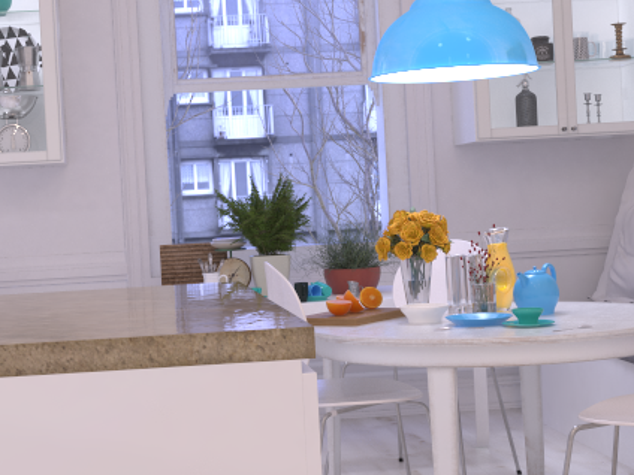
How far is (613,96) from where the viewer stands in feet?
19.6

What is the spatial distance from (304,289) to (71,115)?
5.12 ft

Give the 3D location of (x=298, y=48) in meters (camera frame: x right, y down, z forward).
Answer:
(-0.09, -0.90, 6.30)

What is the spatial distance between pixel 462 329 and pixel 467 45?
95 centimetres

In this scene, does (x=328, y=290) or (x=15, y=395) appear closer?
(x=15, y=395)

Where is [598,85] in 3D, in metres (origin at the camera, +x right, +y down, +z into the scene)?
(1.23, -0.67, 5.95)

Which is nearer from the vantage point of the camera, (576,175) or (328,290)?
(328,290)

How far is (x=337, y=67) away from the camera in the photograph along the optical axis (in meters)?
6.33

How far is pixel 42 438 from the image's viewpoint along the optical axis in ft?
5.95

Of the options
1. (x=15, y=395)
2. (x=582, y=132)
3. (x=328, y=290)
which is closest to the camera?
(x=15, y=395)

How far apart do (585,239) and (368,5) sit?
59.2 inches

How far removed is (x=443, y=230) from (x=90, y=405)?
2.56 metres

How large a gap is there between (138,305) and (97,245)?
3.68 meters

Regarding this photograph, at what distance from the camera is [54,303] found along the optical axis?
256 cm

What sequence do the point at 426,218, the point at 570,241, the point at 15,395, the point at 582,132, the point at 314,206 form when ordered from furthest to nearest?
1. the point at 314,206
2. the point at 570,241
3. the point at 582,132
4. the point at 426,218
5. the point at 15,395

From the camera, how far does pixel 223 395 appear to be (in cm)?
185

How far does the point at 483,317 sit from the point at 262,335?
2236mm

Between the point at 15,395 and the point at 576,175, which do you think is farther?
the point at 576,175

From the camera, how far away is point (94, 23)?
6.01 m

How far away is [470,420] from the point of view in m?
5.98

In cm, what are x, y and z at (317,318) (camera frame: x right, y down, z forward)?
(0, 25, 411)

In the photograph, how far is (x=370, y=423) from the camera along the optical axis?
6.00m

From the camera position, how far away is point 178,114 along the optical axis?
9.39m
